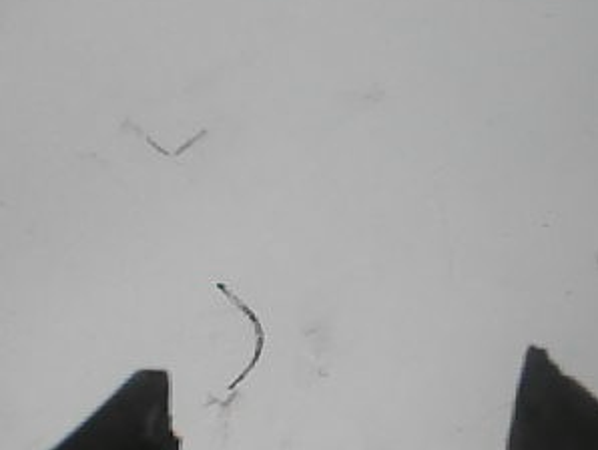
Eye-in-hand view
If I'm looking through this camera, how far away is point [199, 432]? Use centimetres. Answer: 35.0 cm
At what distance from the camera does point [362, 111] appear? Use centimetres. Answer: 41.1 cm
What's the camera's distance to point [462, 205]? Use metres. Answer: 0.387 m
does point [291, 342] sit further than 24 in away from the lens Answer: No
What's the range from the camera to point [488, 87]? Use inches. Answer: 16.2 in
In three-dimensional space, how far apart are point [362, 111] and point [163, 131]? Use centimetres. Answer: 8.3 cm
